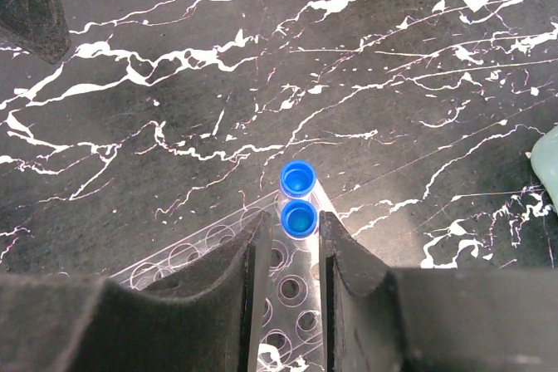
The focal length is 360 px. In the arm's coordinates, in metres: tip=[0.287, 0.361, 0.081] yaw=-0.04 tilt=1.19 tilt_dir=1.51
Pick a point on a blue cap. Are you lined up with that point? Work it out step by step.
Blue cap: pixel (297, 177)
Where the gripper would land if lowered vertically: (293, 218)
Gap right in the image ≈ 0.002 m
Gap up in the image ≈ 0.011 m
Image right, in the arm's axes = (cos(yaw), sin(yaw)) = (cos(-0.04), sin(-0.04)) = (0.999, -0.040)
Image up, in the arm's axes = (-sin(yaw), cos(yaw)) = (0.040, 0.999)
Move = gap right × image right + gap up × image up = 0.002 × (0.999, -0.040) + 0.011 × (0.040, 0.999) = (0.002, 0.011) m
Target = tip + move = (0.287, 0.361) + (0.002, 0.011) = (0.289, 0.372) m
Distance to move = √(0.002² + 0.011²) = 0.011 m
Lined up (within 0.02 m)? 0.011 < 0.02, so yes
